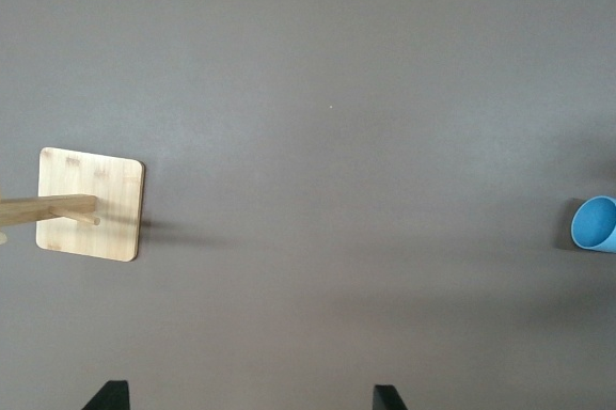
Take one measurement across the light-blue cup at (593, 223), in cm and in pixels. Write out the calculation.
Actual span ≈ 7.6 cm
Opposite edges: (593, 198), (593, 249)
Apparent span = 249 − 198 = 51 px
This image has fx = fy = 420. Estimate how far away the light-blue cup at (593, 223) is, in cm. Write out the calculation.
Distance = focal length × actual span / apparent span = 420 × 7.6 / 51 = 62.6 cm
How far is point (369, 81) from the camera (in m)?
0.611
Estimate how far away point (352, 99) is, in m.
0.615
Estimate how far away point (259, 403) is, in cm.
69.5
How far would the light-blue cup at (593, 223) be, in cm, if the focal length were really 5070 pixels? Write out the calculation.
Distance = focal length × actual span / apparent span = 5070 × 7.6 / 51 = 755.5 cm
